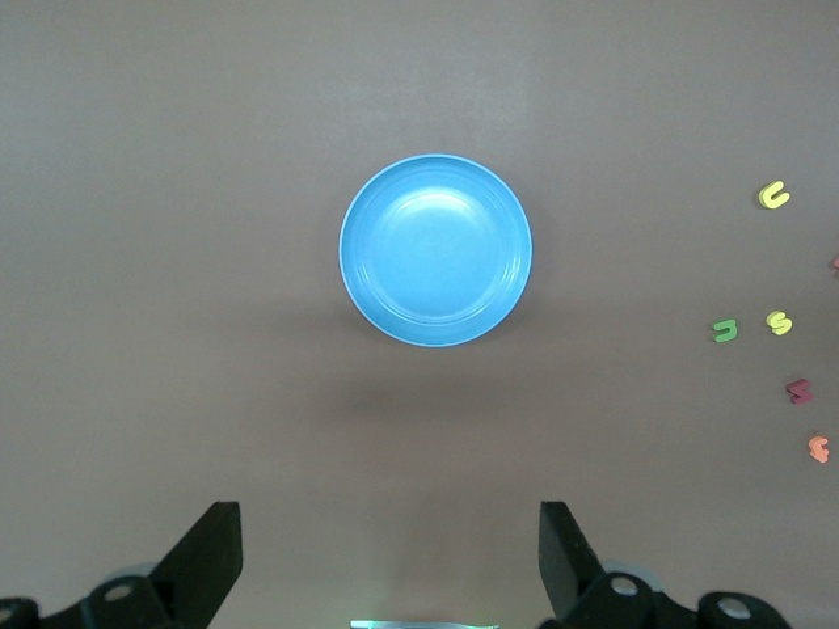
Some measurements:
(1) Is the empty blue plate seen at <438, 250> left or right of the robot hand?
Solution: I'm going with right.
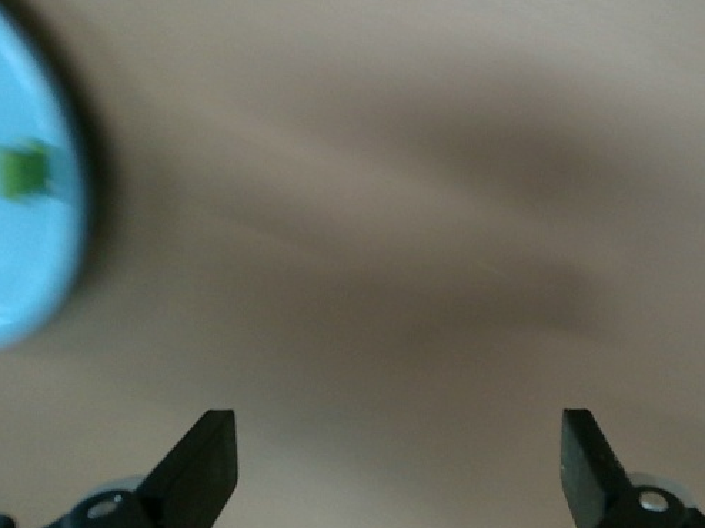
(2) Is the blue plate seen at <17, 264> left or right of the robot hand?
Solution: I'm going with left.
